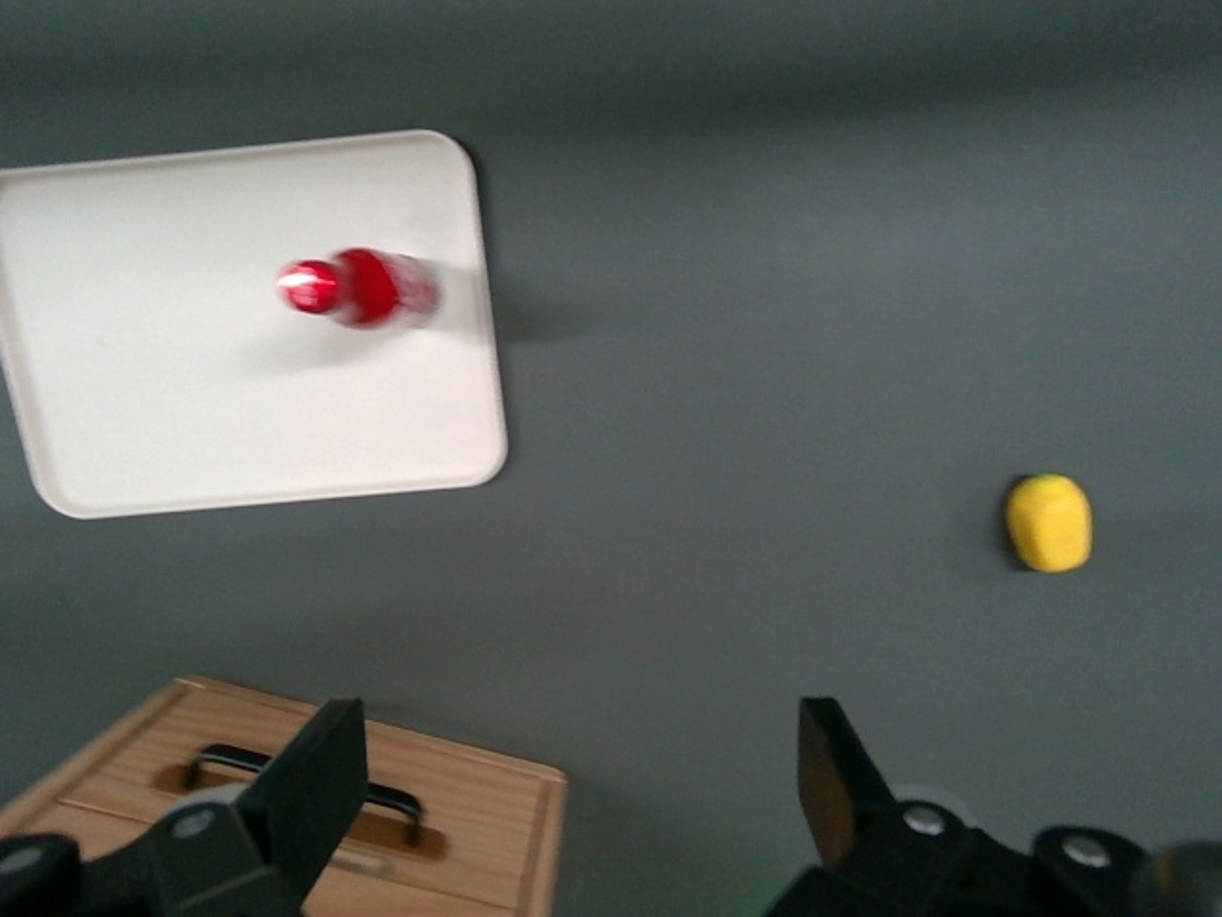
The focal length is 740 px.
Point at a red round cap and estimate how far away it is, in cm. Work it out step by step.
Position in the image: (308, 285)
Opposite edges: (277, 286), (340, 286)
Size in the image = 340 − 277 = 63 px
Actual size ≈ 3.2 cm
Distance = focal length × actual size ÷ size in the image = 740 × 3.2 ÷ 63 = 37.6 cm
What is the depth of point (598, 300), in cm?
56.5
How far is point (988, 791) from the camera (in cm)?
65.5
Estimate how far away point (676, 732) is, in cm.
63.9
